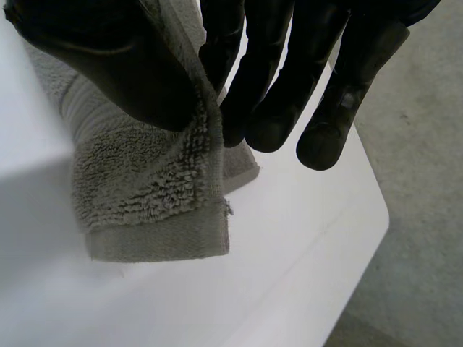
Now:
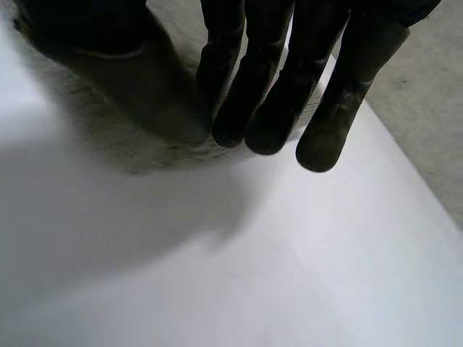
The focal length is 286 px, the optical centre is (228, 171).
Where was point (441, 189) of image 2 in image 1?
[368, 140]
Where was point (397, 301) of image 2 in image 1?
[251, 193]
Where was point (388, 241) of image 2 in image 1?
[267, 162]
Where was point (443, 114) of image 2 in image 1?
[381, 76]
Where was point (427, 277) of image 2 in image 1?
[295, 191]
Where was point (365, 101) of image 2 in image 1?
hidden
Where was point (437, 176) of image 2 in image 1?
[367, 128]
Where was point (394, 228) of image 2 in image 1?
[281, 156]
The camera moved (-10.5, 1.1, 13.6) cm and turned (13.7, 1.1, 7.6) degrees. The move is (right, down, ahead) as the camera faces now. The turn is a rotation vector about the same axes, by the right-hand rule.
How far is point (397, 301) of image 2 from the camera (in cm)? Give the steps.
In image 1: (251, 193)
Lens distortion: small
With the camera's turn undone = (251, 193) rotated by (-13.7, -1.1, -7.6) degrees = (254, 261)
Disparity in x = 254 − 397 = -143 px
Pixels from centre = 254 − 228 = 26 px
Depth = (focal length × move right − pixels from centre × move ahead) ÷ disparity = (286 × (-10.5) − 26 × 13.6) ÷ (-143) = (-3003 − 353.6) ÷ (-143) = -3356.6 ÷ (-143) = 23.5 cm
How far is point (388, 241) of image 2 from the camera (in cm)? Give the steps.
In image 1: (267, 162)
Lens distortion: small
With the camera's turn undone = (267, 162) rotated by (-13.7, -1.1, -7.6) degrees = (265, 226)
Disparity in x = 265 − 388 = -123 px
Pixels from centre = 265 − 228 = 37 px
Depth = (focal length × move right − pixels from centre × move ahead) ÷ disparity = (286 × (-10.5) − 37 × 13.6) ÷ (-123) = (-3003 − 503.2) ÷ (-123) = -3506.2 ÷ (-123) = 28.5 cm
